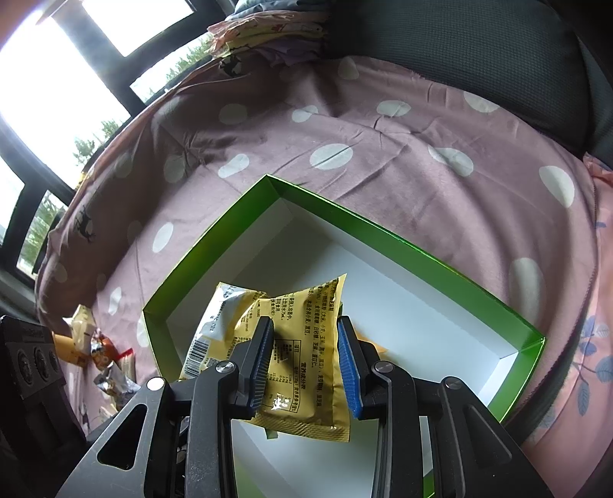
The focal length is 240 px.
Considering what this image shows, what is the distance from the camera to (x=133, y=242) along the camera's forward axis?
0.473 meters

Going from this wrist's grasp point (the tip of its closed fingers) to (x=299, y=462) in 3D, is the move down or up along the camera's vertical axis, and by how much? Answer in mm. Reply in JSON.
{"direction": "down", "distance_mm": 131}

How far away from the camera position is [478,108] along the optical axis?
0.252 meters

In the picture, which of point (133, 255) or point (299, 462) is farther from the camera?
point (133, 255)

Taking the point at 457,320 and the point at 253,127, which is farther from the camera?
the point at 253,127

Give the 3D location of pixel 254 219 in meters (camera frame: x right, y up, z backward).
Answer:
(-0.054, 0.045, -0.247)

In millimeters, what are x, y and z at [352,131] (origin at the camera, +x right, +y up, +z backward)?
(78, 213, -340)

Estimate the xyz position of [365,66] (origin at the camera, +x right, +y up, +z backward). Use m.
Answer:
(0.133, 0.428, -0.374)

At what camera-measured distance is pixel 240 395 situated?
0.069 meters

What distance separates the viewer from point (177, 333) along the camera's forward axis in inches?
9.10

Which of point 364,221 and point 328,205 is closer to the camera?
point 364,221

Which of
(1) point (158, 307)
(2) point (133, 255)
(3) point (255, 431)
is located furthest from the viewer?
(2) point (133, 255)

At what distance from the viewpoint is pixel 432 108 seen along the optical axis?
1.025 feet

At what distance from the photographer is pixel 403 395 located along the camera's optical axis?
0.061m

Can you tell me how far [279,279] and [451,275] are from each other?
17.0 centimetres

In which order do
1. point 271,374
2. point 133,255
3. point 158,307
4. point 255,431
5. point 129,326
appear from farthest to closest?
point 133,255
point 129,326
point 158,307
point 255,431
point 271,374

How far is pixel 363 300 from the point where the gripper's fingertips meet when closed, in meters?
0.087

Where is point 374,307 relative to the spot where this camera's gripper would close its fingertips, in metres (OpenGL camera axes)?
(0.058, -0.002, -0.064)

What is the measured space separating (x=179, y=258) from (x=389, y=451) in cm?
37.9

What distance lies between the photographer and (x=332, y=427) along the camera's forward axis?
9.3 centimetres

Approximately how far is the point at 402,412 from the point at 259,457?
0.598ft

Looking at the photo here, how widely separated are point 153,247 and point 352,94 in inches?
20.88

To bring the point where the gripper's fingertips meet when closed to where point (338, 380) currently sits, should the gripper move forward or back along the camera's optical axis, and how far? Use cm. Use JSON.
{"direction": "back", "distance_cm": 2.6}

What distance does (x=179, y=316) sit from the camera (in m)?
0.241

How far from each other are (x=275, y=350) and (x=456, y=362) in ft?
0.454

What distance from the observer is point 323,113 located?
403mm

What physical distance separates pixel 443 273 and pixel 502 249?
0.396 ft
